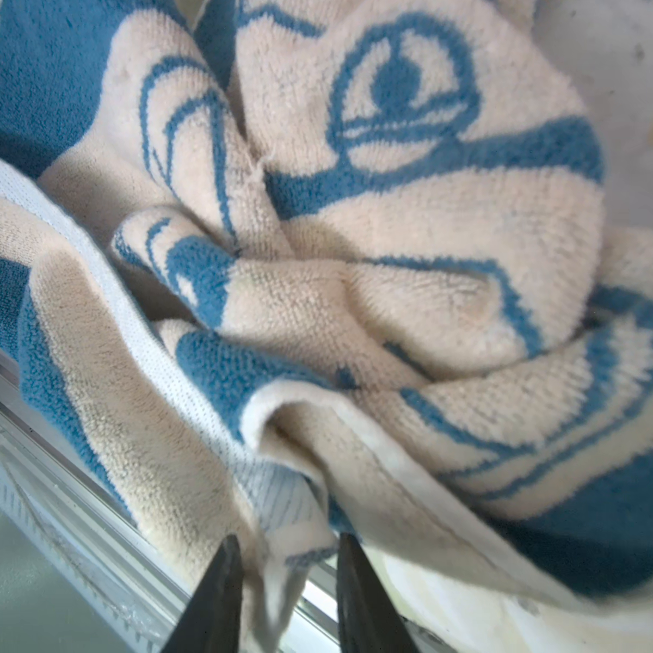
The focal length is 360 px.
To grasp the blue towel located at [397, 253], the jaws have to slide right.
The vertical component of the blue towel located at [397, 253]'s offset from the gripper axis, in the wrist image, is 6.6 cm up.
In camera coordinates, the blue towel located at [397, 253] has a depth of 8.8 cm.
